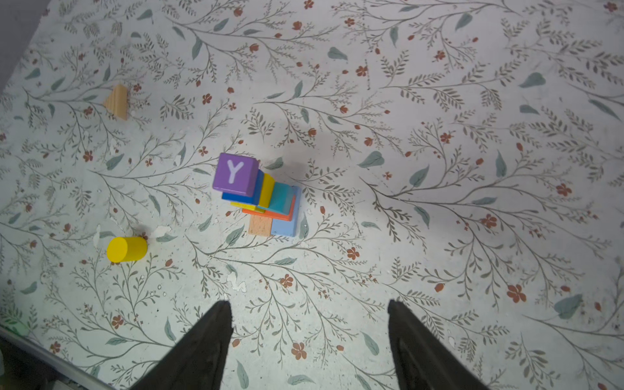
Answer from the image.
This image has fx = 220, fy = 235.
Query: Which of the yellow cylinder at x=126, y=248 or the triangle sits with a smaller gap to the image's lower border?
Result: The yellow cylinder.
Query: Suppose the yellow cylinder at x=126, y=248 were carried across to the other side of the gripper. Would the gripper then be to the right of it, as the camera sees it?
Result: No.
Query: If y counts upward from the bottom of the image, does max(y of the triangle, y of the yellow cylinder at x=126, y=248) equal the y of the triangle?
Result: Yes.
